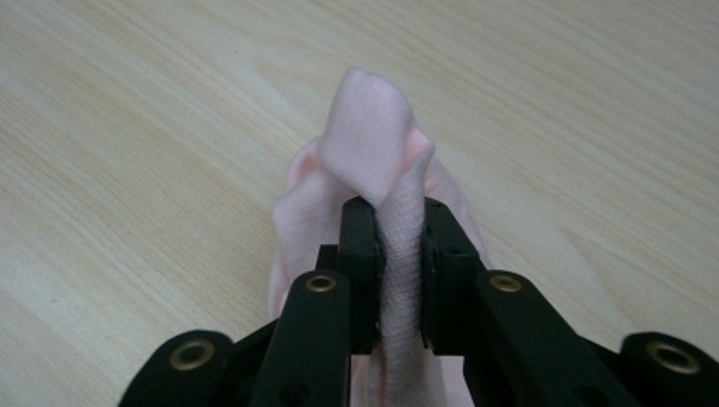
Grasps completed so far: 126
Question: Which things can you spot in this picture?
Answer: I can see a black two-fingered gripper, a light pink cloth and a wood-look surface.

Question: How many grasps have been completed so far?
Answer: 126 grasps

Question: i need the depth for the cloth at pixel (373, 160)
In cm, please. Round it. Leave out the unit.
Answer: 10

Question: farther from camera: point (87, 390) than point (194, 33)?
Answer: no

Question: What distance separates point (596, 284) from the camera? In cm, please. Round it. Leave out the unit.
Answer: 15

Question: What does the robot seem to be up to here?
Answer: It seems to be gripping a piece of fabric, perhaps to pick it up or move it.

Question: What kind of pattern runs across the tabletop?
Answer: Pale wood grain

